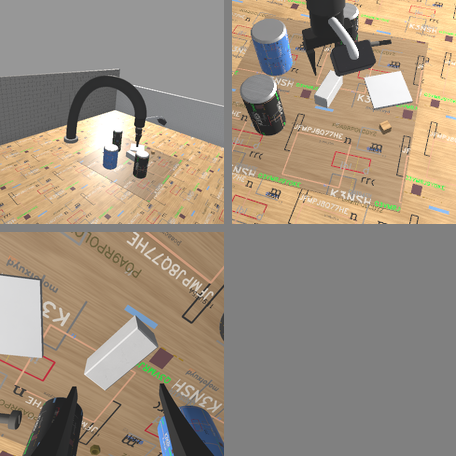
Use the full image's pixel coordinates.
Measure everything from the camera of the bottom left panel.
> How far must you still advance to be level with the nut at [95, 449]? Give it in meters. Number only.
0.096
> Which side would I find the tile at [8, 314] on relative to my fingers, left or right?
left
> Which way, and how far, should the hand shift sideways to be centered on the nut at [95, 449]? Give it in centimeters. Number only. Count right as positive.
-3.3
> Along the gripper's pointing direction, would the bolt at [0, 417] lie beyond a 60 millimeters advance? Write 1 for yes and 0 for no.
1
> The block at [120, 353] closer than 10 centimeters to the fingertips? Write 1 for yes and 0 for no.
1
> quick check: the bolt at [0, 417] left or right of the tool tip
left
